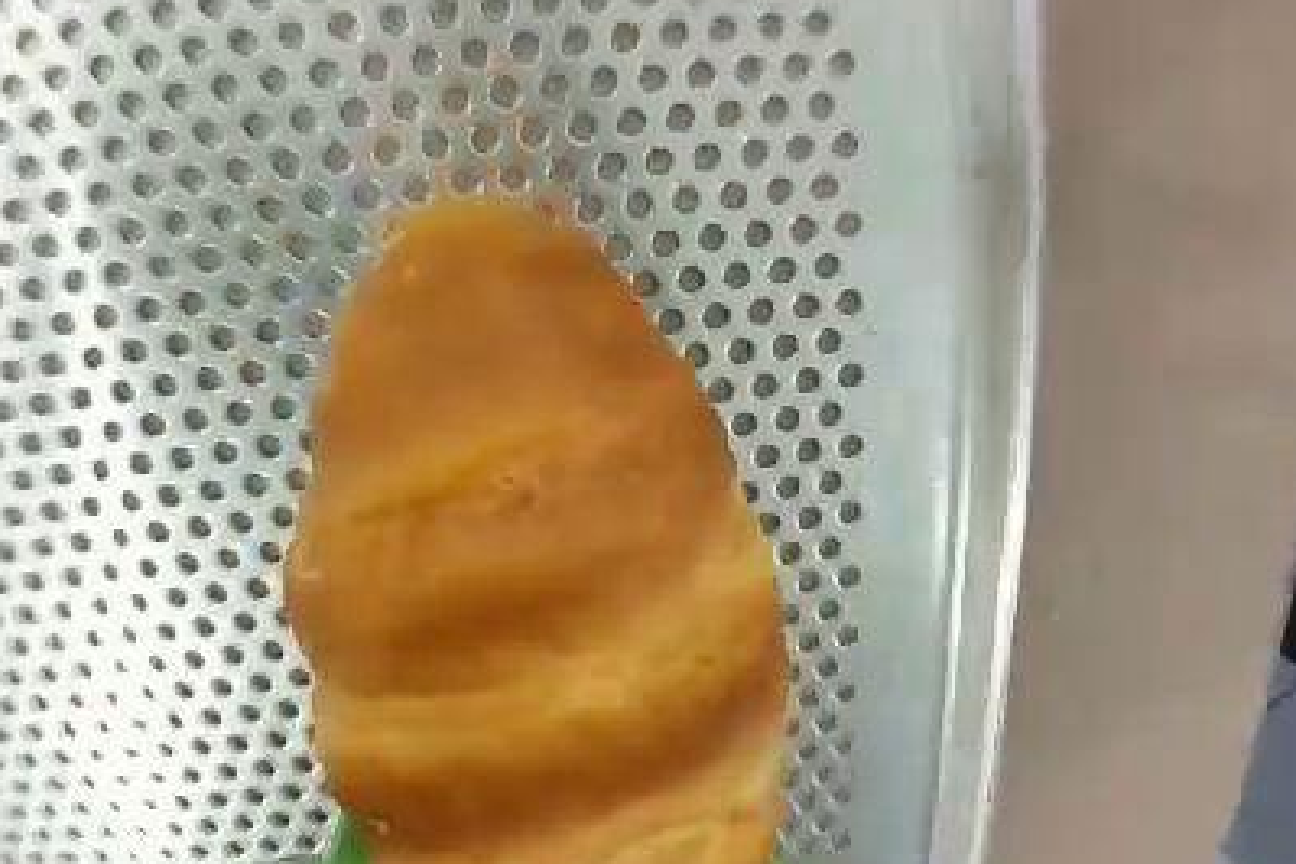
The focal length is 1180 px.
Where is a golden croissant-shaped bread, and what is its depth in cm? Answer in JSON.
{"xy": [527, 570], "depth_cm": 9.7}
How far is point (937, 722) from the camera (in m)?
0.24
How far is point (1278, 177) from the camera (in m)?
0.20
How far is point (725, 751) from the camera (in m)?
0.10
